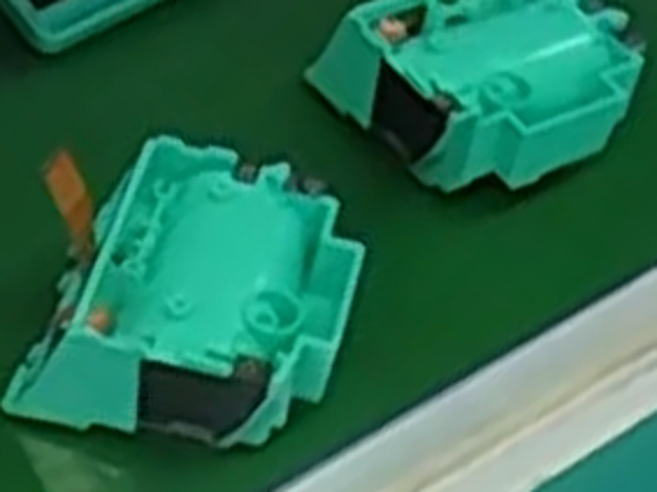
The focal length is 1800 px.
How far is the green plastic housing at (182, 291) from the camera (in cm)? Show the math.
Opposite edges: (63, 273), (341, 344)
Actual span ≈ 7.4 cm
Apparent span = √((341 - 63)² + (344 - 273)²) = 287 px
Depth = focal length × actual span / apparent span = 1800 × 7.4 / 287 = 46.4 cm
